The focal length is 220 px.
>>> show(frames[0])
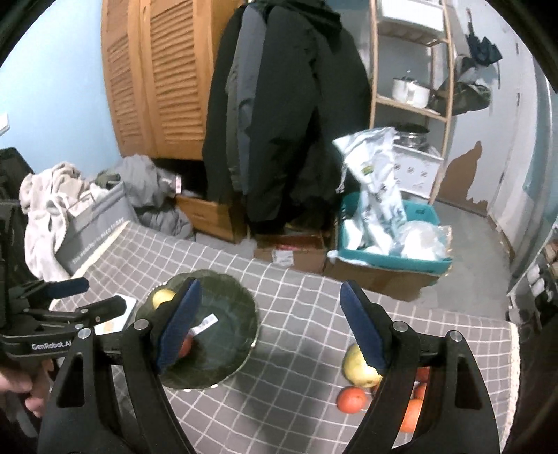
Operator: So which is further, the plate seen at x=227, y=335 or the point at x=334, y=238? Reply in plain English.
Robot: Between the plate seen at x=227, y=335 and the point at x=334, y=238, the object deeper in the scene is the point at x=334, y=238.
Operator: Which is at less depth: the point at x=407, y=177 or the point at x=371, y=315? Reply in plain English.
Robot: In the depth comparison of the point at x=407, y=177 and the point at x=371, y=315, the closer one is the point at x=371, y=315.
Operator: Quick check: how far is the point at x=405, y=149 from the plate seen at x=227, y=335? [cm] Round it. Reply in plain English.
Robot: From the point at x=405, y=149 to the plate seen at x=227, y=335 it is 73 cm.
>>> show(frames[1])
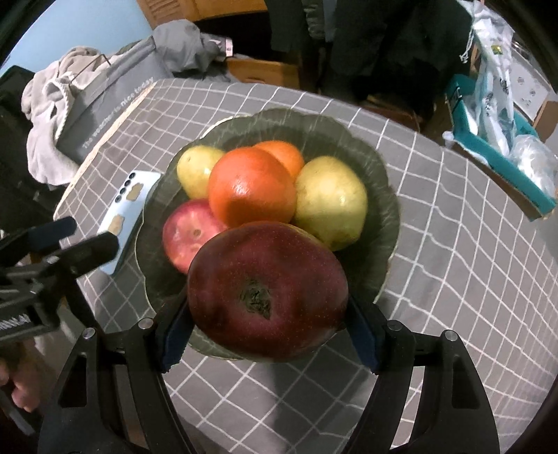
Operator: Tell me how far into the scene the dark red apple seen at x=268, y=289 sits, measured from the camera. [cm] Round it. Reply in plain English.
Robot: The estimated depth of the dark red apple seen at x=268, y=289 from the camera is 7 cm.
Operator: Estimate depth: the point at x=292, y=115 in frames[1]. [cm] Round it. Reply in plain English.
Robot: The distance from the camera to the point at x=292, y=115 in frames[1] is 21 cm.
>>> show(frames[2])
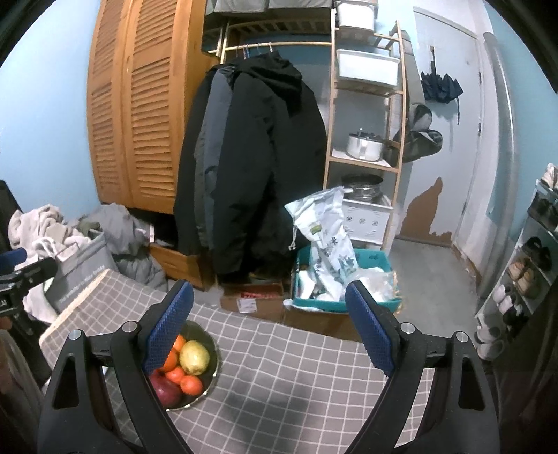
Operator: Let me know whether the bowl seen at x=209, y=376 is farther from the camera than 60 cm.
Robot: no
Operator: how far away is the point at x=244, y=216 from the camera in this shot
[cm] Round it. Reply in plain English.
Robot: The camera is separated from the point at x=244, y=216 by 66 cm.
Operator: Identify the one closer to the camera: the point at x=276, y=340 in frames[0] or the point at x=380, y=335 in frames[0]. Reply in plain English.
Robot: Out of the point at x=276, y=340 in frames[0] and the point at x=380, y=335 in frames[0], closest to the camera is the point at x=380, y=335 in frames[0].
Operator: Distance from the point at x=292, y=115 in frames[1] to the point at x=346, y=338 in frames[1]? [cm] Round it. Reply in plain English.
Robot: Straight-line distance, the point at x=346, y=338 in frames[1] to the point at x=292, y=115 in frames[1]: 22 cm.
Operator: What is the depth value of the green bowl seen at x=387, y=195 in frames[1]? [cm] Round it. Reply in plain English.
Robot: The green bowl seen at x=387, y=195 in frames[1] sits 15 cm from the camera.
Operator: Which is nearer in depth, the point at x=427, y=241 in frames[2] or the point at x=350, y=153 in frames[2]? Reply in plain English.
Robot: For the point at x=427, y=241 in frames[2] versus the point at x=350, y=153 in frames[2], closer to the camera is the point at x=350, y=153 in frames[2].
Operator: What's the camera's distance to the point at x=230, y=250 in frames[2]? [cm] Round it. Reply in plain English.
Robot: The point at x=230, y=250 in frames[2] is at a depth of 70 cm.
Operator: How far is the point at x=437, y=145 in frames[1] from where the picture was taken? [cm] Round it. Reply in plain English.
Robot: The camera sees the point at x=437, y=145 in frames[1] at a depth of 19 cm.
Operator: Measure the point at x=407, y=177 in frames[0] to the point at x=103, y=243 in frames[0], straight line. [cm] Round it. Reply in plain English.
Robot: Between the point at x=407, y=177 in frames[0] and the point at x=103, y=243 in frames[0], the distance is 102 cm.
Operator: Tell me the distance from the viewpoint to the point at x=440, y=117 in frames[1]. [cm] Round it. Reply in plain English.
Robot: The camera is separated from the point at x=440, y=117 in frames[1] by 34 cm.
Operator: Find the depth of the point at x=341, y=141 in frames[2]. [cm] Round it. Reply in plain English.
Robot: The scene depth at the point at x=341, y=141 in frames[2] is 97 cm.
